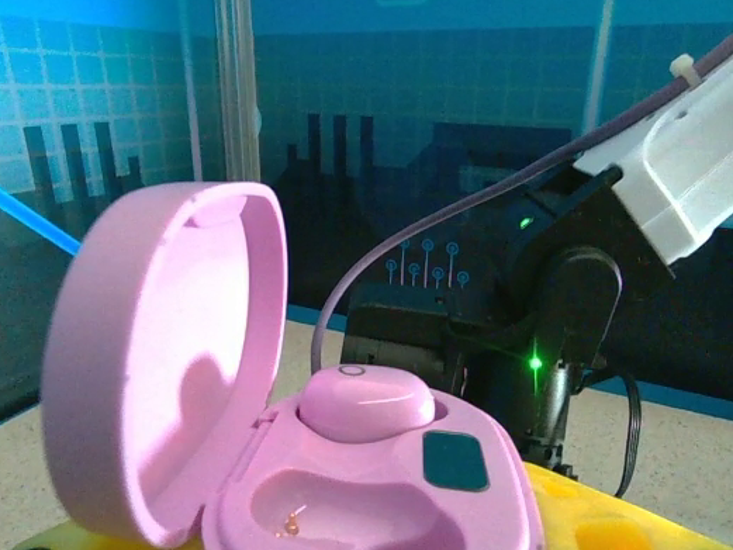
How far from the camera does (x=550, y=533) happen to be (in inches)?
2.47

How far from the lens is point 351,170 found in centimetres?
79.7

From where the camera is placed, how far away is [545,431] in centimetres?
27.1

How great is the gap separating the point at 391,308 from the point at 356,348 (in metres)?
0.03

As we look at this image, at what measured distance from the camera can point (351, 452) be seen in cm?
7.4

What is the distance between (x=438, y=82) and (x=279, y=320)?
667 millimetres

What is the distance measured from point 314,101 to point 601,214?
624mm

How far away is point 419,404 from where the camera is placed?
0.266 ft

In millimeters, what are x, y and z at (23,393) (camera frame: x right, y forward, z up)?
(-393, 618, -136)

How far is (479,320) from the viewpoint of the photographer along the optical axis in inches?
10.55

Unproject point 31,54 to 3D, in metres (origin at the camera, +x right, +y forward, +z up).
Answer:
(-0.350, 0.577, 0.231)

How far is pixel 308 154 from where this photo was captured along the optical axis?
2.690ft

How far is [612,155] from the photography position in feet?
0.83

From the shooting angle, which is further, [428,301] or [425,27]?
[425,27]

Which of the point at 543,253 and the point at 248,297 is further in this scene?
the point at 543,253

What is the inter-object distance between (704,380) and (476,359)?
51.5 cm

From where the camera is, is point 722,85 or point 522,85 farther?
point 522,85
